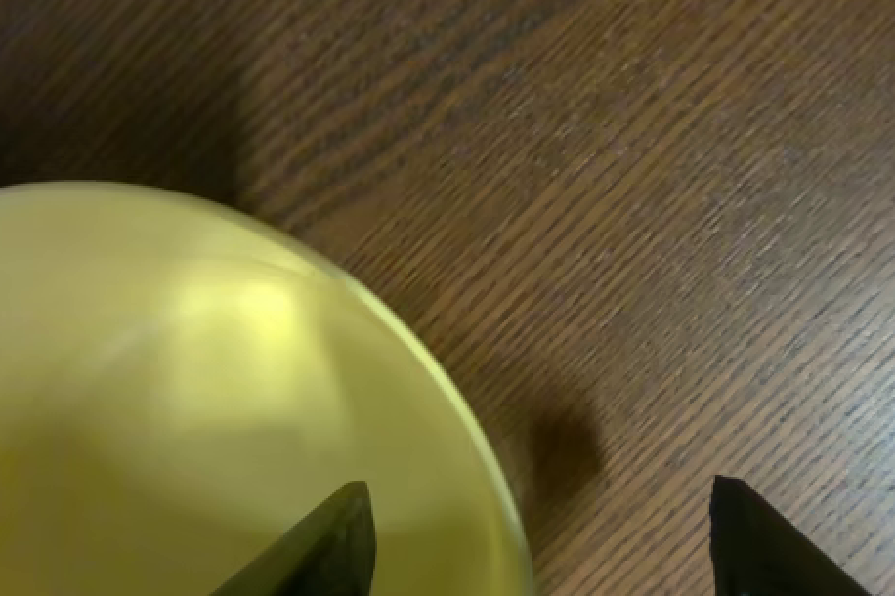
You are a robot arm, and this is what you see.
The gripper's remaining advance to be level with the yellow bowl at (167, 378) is 34mm.
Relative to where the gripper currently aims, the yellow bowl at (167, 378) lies 72mm to the left and 2mm up.
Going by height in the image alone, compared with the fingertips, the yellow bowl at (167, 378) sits higher.
